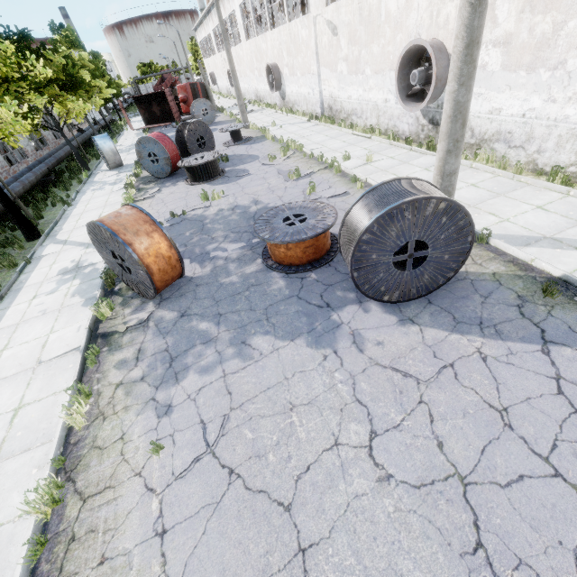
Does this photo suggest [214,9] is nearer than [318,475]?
No

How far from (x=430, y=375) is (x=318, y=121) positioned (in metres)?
19.4

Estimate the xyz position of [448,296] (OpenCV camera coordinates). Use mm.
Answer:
(3020, 145, 5445)

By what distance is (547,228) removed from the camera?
6.46 m

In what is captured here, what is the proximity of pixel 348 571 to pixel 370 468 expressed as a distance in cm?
99

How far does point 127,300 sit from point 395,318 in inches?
248

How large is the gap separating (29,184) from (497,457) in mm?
22138

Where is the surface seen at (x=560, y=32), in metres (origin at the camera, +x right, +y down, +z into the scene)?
(6.53, -6.14, 6.93)

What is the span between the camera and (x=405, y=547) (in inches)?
116

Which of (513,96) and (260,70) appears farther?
(260,70)

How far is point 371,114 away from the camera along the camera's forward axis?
14531 millimetres

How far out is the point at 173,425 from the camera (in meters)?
4.43

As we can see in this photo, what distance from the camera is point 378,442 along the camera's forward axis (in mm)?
3740

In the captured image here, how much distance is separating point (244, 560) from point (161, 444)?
1.81 m

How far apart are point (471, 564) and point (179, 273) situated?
673cm

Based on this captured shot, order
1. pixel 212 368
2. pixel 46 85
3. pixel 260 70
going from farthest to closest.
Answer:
pixel 260 70 → pixel 46 85 → pixel 212 368

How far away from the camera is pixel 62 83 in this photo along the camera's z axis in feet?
58.0

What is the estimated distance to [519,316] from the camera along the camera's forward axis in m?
4.81

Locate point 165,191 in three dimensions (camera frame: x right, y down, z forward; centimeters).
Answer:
(-581, -457, 1362)

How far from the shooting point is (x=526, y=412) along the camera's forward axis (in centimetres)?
370

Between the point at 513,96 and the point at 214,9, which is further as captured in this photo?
the point at 214,9

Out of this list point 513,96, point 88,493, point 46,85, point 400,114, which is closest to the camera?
point 88,493

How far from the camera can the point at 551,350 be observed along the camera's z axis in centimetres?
427
